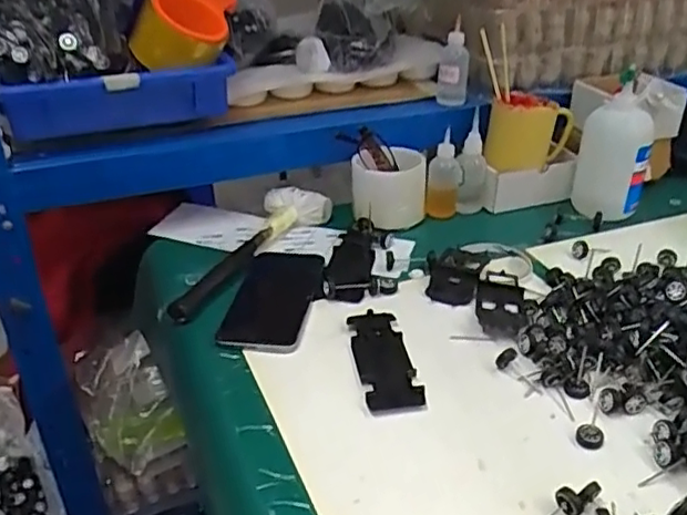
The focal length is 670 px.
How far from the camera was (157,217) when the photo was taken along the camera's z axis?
2.656 ft

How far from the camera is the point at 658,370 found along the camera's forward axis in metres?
0.540

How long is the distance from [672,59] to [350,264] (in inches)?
25.35

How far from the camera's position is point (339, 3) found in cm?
91.5

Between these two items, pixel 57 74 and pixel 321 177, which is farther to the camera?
pixel 321 177

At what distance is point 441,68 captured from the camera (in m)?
0.857

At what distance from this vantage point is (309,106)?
0.880m

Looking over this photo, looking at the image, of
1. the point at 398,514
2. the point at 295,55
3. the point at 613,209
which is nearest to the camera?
the point at 398,514

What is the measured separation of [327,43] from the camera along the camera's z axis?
0.895 metres

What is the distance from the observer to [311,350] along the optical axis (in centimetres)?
60.0

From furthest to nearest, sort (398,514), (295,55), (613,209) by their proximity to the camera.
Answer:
(295,55), (613,209), (398,514)

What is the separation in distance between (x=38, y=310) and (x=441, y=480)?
19.97 inches

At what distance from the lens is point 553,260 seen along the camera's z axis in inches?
29.67

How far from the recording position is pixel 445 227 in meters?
0.819

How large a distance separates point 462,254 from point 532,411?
230mm

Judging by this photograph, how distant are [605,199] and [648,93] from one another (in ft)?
0.481

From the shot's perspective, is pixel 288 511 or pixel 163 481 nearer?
pixel 288 511

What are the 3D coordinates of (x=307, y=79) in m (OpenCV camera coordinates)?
(-0.045, -0.227, 0.867)

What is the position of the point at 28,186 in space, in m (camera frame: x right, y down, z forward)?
(-0.329, -0.074, 0.724)

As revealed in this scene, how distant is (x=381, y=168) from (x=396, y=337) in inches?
10.82

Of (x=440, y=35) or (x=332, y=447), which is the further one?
(x=440, y=35)

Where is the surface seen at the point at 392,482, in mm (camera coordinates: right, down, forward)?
(35, 157, 467)

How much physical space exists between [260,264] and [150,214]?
0.169 meters
